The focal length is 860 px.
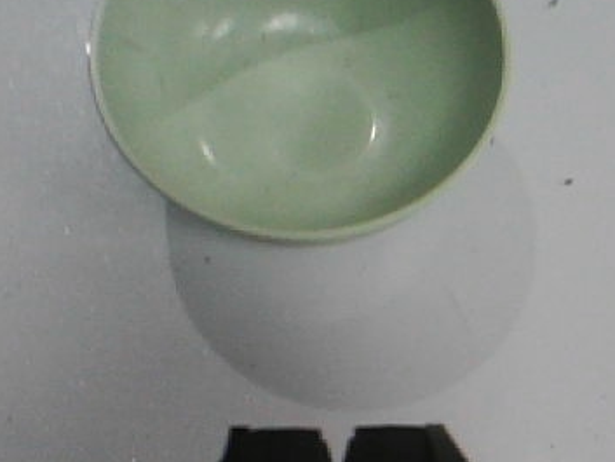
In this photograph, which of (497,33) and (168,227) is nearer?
(497,33)

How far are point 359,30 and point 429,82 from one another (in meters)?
0.040

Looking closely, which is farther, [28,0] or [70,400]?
[28,0]

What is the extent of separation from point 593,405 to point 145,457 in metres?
0.157

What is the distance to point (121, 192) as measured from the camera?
12.69 inches

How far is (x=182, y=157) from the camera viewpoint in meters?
0.327

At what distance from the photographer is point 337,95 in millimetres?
341

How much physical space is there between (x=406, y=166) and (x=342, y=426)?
99mm

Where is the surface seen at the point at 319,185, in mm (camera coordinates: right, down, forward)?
(5, -17, 326)

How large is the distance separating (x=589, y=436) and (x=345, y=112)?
0.493 ft

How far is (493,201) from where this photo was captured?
1.068 ft

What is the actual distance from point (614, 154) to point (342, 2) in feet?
0.398

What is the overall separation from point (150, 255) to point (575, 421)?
0.163 metres

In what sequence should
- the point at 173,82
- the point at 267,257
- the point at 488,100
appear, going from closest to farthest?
the point at 488,100 → the point at 267,257 → the point at 173,82

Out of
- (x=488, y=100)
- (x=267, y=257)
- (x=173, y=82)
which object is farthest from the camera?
(x=173, y=82)

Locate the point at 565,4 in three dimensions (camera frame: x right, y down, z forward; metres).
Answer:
(0.106, -0.093, 0.357)

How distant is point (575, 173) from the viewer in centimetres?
33.0

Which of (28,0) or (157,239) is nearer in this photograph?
(157,239)

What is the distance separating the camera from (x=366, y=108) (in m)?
0.339

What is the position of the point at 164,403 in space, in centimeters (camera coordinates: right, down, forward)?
(-4.9, 6.0, 29.6)

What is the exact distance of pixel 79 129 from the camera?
33.0 cm

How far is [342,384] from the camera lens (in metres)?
0.300

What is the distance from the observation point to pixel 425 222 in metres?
0.322
